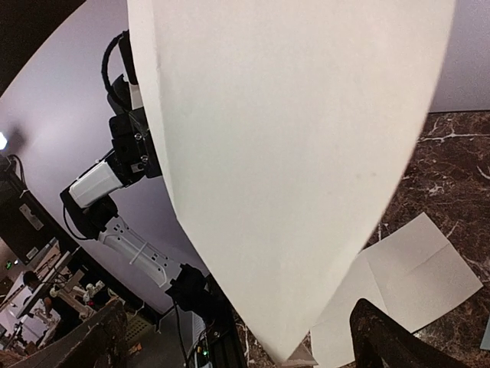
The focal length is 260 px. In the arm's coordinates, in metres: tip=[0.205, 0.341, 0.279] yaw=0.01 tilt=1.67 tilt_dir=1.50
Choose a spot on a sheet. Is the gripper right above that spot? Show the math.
Sheet: pixel (412, 274)
Spot straight below the gripper: below the picture
Offset right in the picture ≈ 0.101 m
Offset up in the picture ≈ 0.180 m
Picture right, in the arm's axes = (cos(yaw), sin(yaw)) = (cos(0.01), sin(0.01)) = (1.000, 0.010)
Picture up, in the arm's axes = (-sin(yaw), cos(yaw)) = (-0.010, 1.000)
Move = offset right × picture right + offset up × picture up = 0.101 × (1.000, 0.010) + 0.180 × (-0.010, 1.000) = (0.099, 0.181) m
New position = tip + move = (0.205, 0.341) + (0.099, 0.181) = (0.304, 0.522) m
Distance to move = √(0.099² + 0.181²) = 0.206 m
Lined up (within 0.02 m)? 0.206 ≥ 0.02, so no
